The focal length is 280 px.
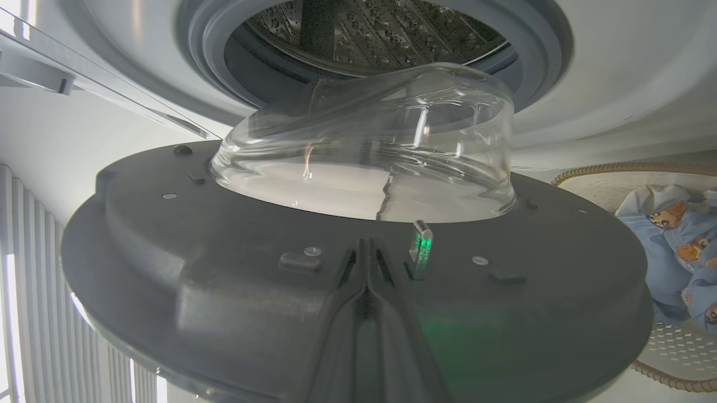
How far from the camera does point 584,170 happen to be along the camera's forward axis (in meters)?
0.390

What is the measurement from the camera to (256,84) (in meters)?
0.319

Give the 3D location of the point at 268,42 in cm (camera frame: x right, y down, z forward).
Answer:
(-11.5, -20.0, 34.9)

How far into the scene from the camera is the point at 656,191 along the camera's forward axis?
1.153 ft

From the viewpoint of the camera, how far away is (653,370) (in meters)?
0.373

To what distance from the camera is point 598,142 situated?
297 mm

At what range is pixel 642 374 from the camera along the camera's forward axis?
0.388 meters

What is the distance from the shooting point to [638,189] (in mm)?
376

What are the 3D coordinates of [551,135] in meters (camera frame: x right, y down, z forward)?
(0.230, -0.075, 0.323)

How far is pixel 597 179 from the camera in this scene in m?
0.390

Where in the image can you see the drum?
[369, 28]
